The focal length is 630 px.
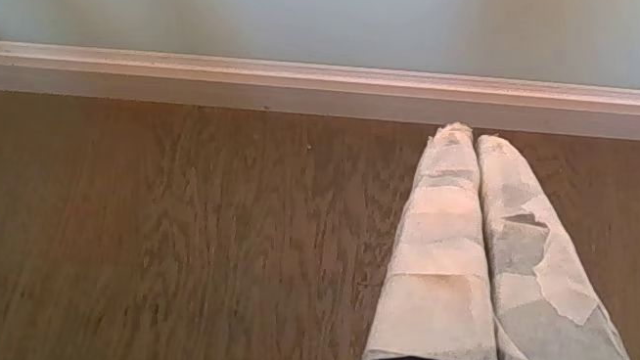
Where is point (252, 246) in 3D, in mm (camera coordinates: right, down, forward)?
(-75, 77, 758)

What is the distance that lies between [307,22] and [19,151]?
413 mm

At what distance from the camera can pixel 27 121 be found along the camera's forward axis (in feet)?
2.846

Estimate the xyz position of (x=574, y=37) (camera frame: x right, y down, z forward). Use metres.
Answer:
(0.268, -0.150, 0.633)

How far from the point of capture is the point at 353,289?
0.721 m

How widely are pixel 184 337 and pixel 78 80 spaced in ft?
1.183

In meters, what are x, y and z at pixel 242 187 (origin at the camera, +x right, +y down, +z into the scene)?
(-0.091, 0.009, 0.793)

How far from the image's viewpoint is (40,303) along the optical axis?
0.758m

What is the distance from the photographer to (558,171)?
750 millimetres

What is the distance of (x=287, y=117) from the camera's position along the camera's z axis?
828 mm

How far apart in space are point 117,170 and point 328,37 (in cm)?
31.5

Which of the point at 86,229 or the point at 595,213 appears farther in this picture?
the point at 86,229

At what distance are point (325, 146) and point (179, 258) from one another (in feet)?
0.719

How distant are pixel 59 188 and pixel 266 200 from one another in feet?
0.833

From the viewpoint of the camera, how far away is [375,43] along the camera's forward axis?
0.707 m

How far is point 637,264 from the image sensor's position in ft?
2.263

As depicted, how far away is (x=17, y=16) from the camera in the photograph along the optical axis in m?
0.779

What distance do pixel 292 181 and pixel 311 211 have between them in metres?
0.048

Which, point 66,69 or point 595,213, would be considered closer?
point 595,213

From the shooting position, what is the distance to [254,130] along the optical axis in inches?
32.51
